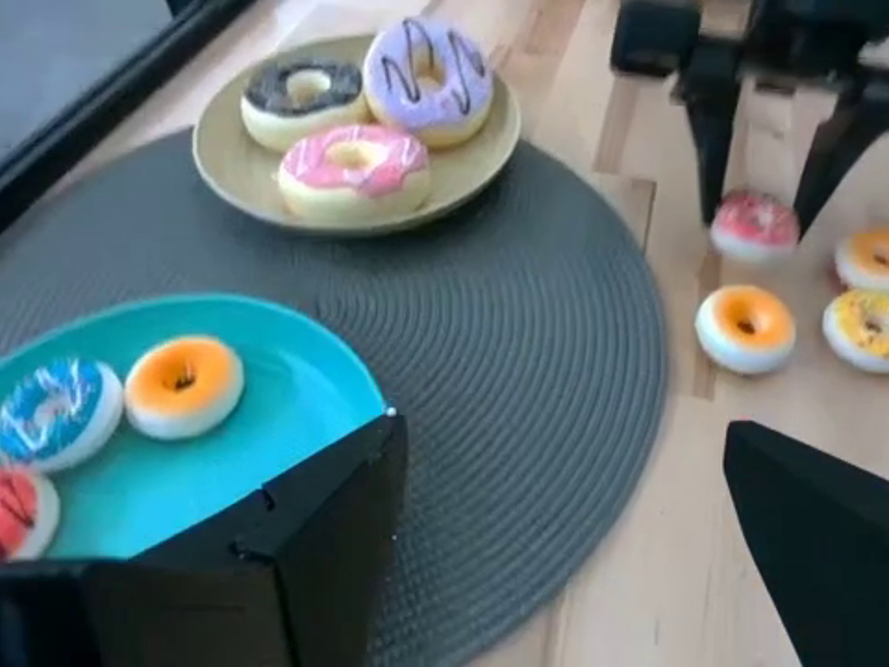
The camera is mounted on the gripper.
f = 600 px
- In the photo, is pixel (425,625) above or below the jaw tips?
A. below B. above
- A.
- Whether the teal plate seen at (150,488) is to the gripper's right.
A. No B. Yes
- A.
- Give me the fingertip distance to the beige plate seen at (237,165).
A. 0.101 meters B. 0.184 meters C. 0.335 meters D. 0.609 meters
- C.
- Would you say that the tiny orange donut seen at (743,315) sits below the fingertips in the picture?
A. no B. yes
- A.
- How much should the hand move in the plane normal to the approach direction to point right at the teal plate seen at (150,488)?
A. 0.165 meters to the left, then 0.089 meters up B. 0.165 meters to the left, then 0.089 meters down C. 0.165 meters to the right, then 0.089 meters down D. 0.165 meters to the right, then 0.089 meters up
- B.
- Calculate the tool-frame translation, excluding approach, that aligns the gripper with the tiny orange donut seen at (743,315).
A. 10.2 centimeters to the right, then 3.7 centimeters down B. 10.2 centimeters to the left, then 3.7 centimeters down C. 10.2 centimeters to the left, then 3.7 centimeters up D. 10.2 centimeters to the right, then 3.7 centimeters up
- A.
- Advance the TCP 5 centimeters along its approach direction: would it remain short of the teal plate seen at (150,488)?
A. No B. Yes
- B.
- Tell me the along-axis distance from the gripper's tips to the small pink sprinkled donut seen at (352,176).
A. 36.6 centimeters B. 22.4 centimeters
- B.
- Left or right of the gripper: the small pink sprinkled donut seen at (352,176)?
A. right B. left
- B.
